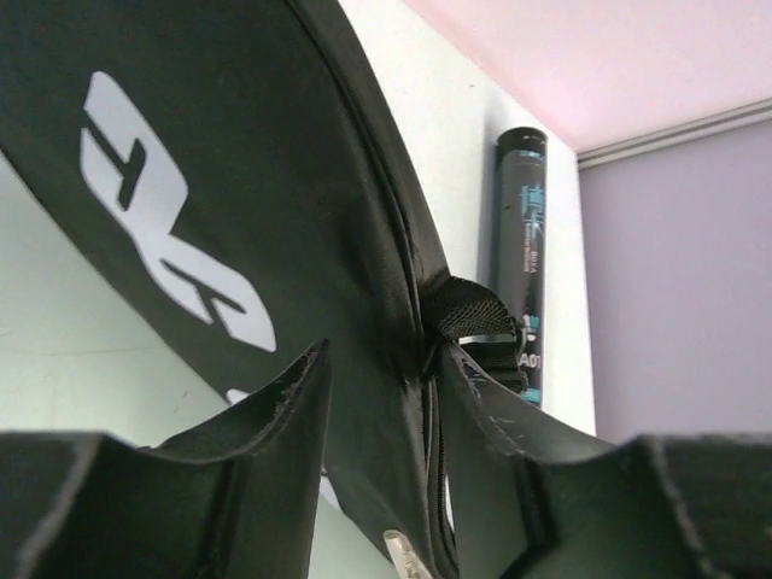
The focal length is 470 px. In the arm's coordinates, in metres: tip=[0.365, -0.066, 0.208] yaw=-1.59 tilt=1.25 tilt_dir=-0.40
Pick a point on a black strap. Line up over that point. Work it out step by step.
Black strap: at (460, 310)
Going straight down, the gripper lands at: (264, 358)
Gap right in the image ~ 0.000 m
Gap up in the image ~ 0.009 m
Image right, in the arm's axes = (cos(yaw), sin(yaw)) = (cos(-1.59), sin(-1.59)) = (-0.019, -1.000)
Image up, in the arm's axes = (-sin(yaw), cos(yaw)) = (1.000, -0.019)
Move = gap right * image right + gap up * image up = 0.000 * (-0.019, -1.000) + 0.009 * (1.000, -0.019) = (0.009, 0.000) m
New position = tip + move = (0.365, -0.066) + (0.009, 0.000) = (0.374, -0.066) m
Length of the move = sqrt(0.009**2 + 0.000**2) = 0.009 m
Already lined up (within 0.02 m)? 0.009 < 0.02, so yes
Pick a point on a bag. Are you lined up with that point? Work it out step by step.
Bag: at (212, 147)
Going straight down, the gripper lands at: (264, 358)
Gap right in the image ~ -0.051 m
Gap up in the image ~ 0.057 m
Image right, in the arm's axes = (cos(yaw), sin(yaw)) = (cos(-1.59), sin(-1.59)) = (-0.019, -1.000)
Image up, in the arm's axes = (-sin(yaw), cos(yaw)) = (1.000, -0.019)
Move = gap right * image right + gap up * image up = -0.051 * (-0.019, -1.000) + 0.057 * (1.000, -0.019) = (0.058, 0.050) m
New position = tip + move = (0.365, -0.066) + (0.058, 0.050) = (0.423, -0.016) m
Length of the move = sqrt(0.058**2 + 0.050**2) = 0.077 m
Lined up (within 0.02 m)? 0.077 >= 0.02, so no
